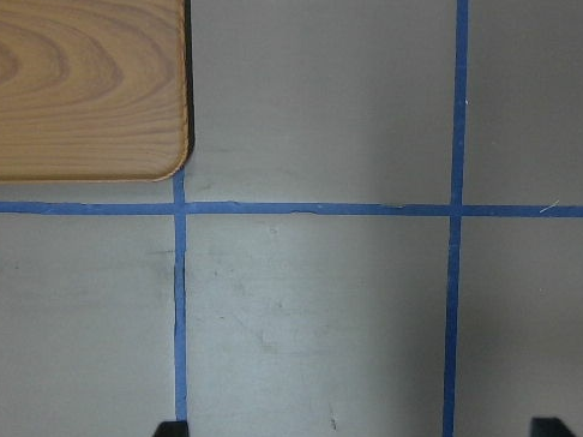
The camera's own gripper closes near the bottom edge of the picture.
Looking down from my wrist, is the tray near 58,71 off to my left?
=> yes
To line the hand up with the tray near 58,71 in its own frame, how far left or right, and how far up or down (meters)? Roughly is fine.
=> Move 0.23 meters left and 0.16 meters up.
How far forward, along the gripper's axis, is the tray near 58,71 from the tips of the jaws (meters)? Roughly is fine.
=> Around 0.34 meters to go.
